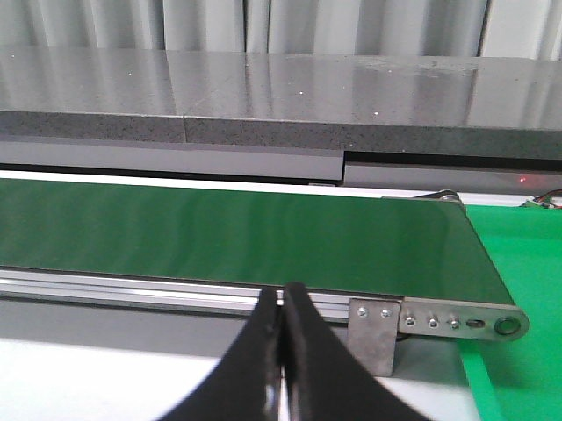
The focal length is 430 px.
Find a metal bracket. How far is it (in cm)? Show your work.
Pixel: (373, 317)
Opposite edges: (348, 335), (395, 339)
Apparent size = sqrt((395 - 348)^2 + (339 - 335)^2) = 47 px
Real size ≈ 3.3 cm
Distance from the camera = focal length * real size / apparent size = 430 * 3.3 / 47 = 30.2 cm
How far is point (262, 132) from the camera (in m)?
0.59
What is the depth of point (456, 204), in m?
0.42
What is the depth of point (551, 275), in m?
0.43
